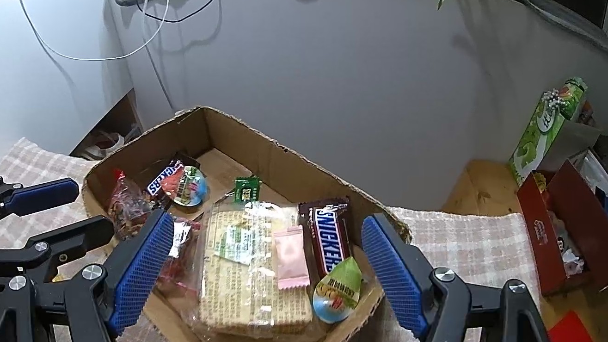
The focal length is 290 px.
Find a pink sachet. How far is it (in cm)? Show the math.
Position in the image: (291, 257)
Endpoints: (276, 259), (305, 255)
Apparent size = √((305 - 276)² + (259 - 255)²) = 29 px
Actual size ≈ 2.1 cm
Depth = focal length · actual size / apparent size = 290 · 2.1 / 29 = 21.0 cm
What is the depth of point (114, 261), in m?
0.079
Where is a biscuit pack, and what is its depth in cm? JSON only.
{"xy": [250, 277], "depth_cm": 18.5}
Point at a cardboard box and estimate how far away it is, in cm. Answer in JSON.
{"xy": [301, 166], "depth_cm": 24.7}
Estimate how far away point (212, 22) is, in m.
0.578
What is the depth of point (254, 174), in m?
0.304
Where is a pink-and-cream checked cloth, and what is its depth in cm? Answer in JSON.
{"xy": [463, 240], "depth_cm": 22.1}
